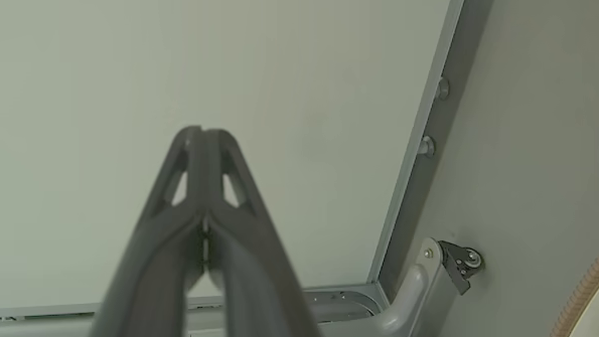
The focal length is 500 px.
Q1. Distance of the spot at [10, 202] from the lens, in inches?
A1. 27

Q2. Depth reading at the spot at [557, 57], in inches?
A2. 26

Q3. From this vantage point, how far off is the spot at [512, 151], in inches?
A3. 29

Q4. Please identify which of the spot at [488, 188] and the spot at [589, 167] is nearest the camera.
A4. spot at [589, 167]

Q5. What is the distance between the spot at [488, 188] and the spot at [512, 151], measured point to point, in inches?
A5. 3

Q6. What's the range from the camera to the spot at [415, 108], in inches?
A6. 31

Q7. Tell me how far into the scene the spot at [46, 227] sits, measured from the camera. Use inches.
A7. 29

